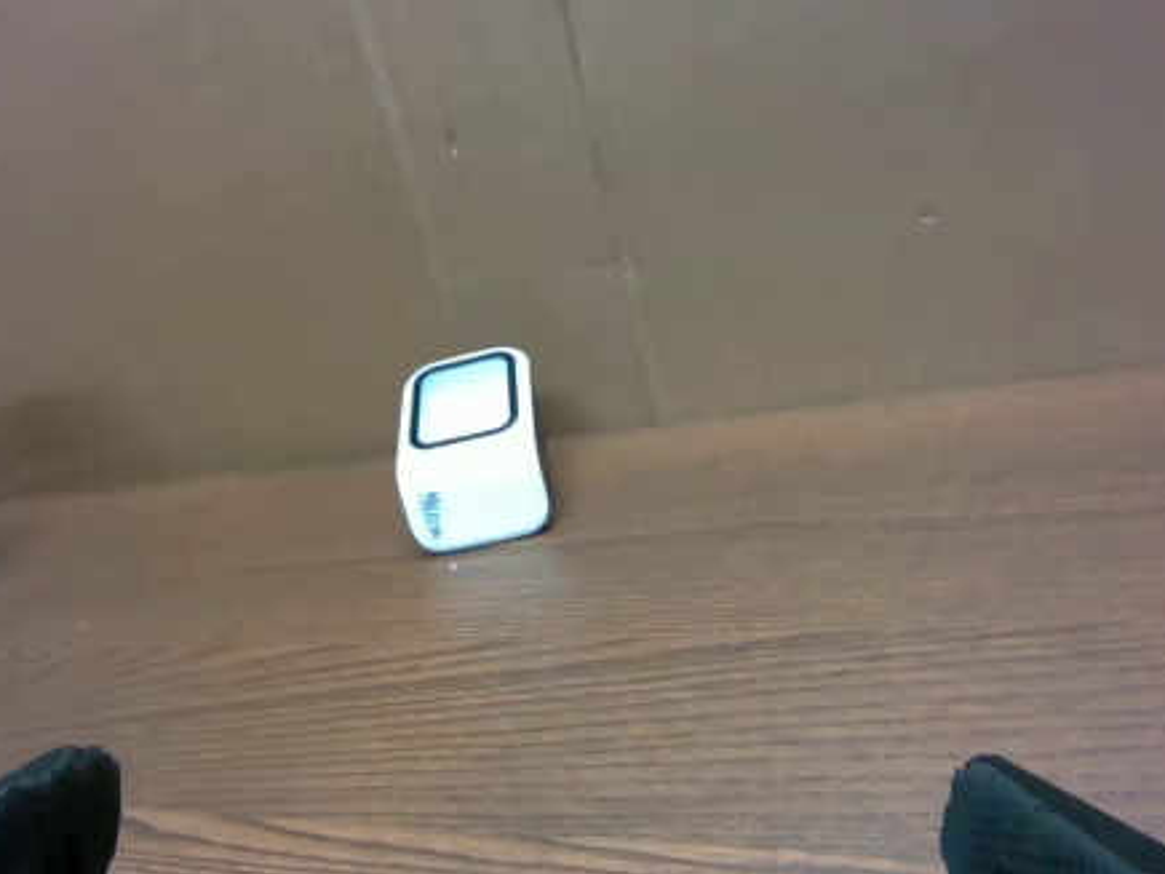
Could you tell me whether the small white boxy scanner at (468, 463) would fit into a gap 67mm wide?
nope
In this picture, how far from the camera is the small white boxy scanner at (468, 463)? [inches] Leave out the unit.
20.9
